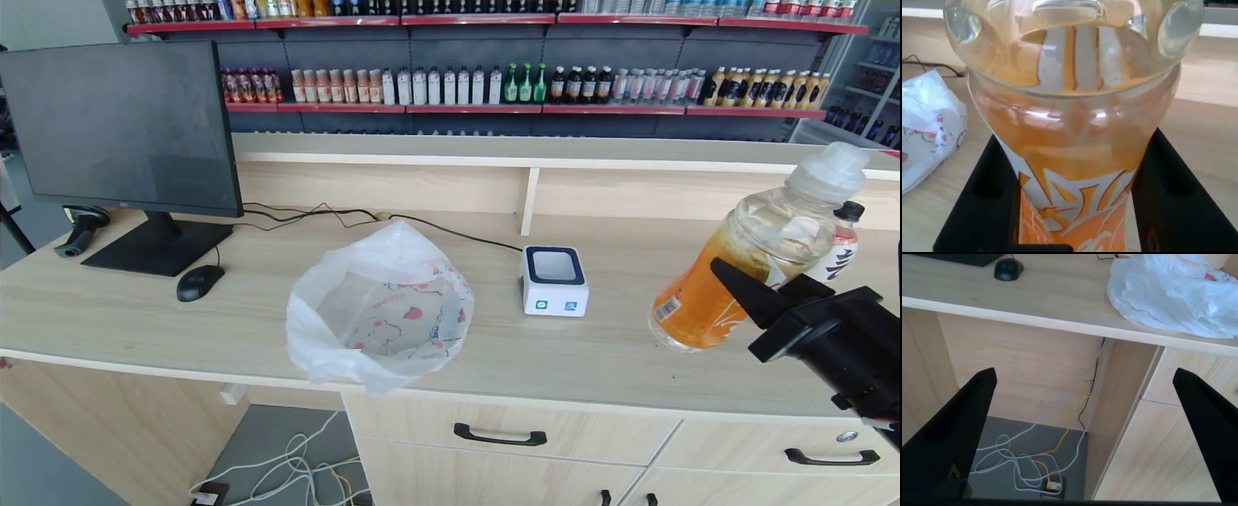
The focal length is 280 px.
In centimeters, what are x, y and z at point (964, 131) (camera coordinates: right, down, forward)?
(-18.0, 1.0, 46.4)

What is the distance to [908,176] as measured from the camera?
335mm

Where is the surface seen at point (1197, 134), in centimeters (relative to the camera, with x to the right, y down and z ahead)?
(20.4, 1.4, 46.6)

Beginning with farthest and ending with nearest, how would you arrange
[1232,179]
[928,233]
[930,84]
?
[930,84], [1232,179], [928,233]

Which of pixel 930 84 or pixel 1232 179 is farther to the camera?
pixel 930 84

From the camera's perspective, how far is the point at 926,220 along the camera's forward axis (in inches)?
12.52

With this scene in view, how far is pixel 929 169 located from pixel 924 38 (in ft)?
1.74

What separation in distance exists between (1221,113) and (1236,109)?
0.04 m

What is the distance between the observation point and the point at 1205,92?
0.55 metres

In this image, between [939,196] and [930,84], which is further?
[930,84]

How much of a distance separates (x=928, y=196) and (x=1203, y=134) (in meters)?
0.42

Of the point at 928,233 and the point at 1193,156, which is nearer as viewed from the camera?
the point at 928,233

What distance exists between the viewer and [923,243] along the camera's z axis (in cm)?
29.3

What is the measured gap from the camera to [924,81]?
1.624 ft

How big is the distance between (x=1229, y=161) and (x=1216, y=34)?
0.19 m

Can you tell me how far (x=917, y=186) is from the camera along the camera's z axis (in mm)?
363

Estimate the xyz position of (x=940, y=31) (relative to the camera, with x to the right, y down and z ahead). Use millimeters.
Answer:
(-338, -245, 706)

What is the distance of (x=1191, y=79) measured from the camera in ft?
1.80

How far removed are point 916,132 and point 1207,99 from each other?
546 mm

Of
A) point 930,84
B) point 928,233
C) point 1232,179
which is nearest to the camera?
point 928,233

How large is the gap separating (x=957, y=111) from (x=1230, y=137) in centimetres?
44.5

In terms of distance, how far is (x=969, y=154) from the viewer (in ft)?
1.39

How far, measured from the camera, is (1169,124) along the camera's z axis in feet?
1.61
